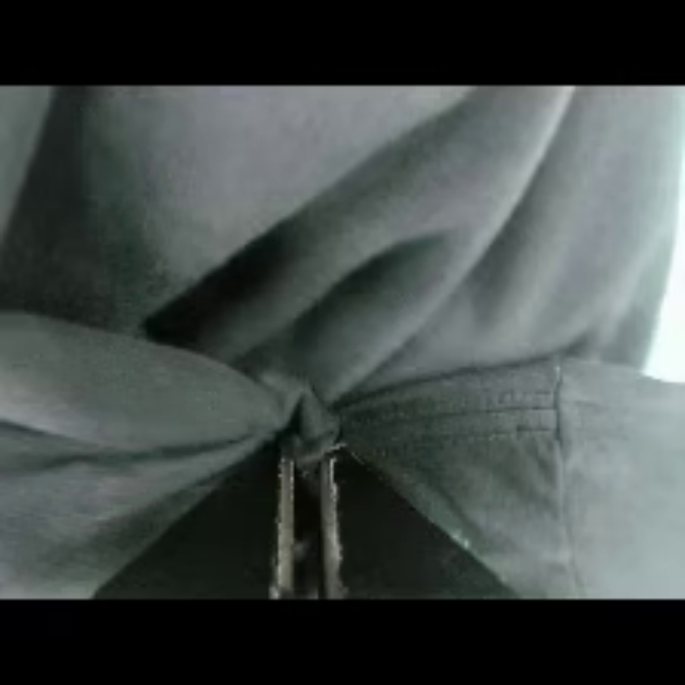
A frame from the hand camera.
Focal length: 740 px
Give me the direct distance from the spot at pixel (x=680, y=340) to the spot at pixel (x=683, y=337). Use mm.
1 mm
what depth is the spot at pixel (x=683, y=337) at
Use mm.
206 mm
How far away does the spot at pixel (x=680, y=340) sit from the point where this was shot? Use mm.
206 mm
